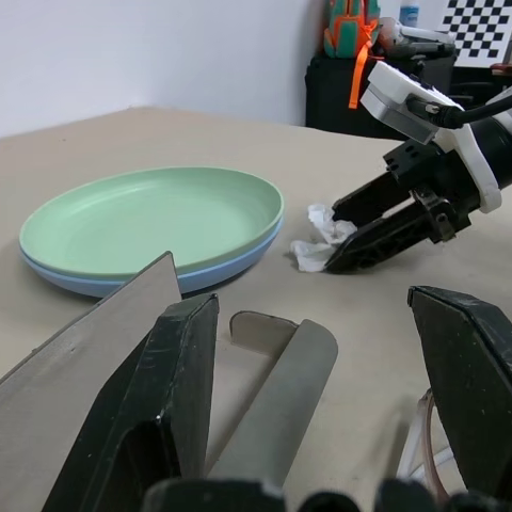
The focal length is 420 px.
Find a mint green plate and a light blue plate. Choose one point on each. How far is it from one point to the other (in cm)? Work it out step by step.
Mint green plate: at (109, 226), depth ≈ 35.7 cm
Light blue plate: at (200, 280), depth ≈ 26.3 cm
Difference in the image plane ≈ 10.3 cm
Depth difference = 35.7 - 26.3 = 9.4 cm
Total distance = sqrt(difference in the image plane^2 + depth difference^2) = sqrt(10.3^2 + 9.4^2) = 13.9 cm
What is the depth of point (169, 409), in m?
0.062
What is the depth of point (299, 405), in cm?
16.9
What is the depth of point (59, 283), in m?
0.262
